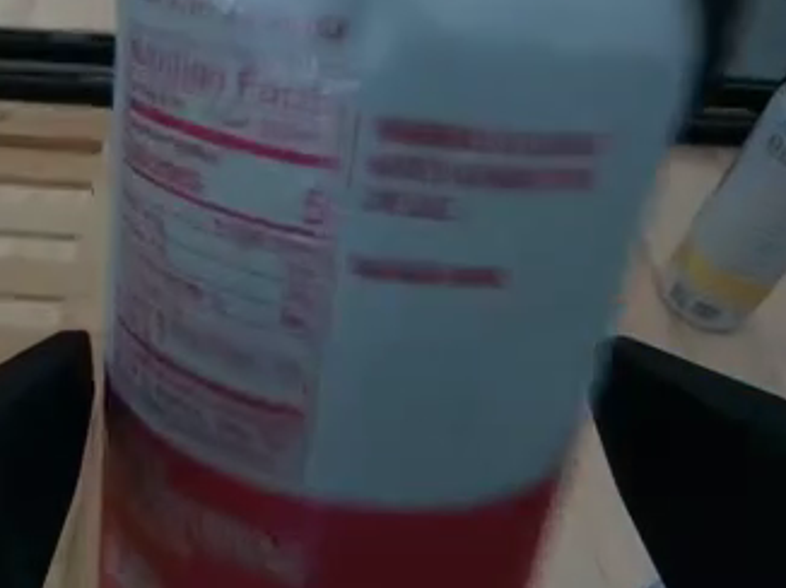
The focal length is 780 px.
Are my fingertips within 3 inches of the white-and-red Spindrift can?
yes

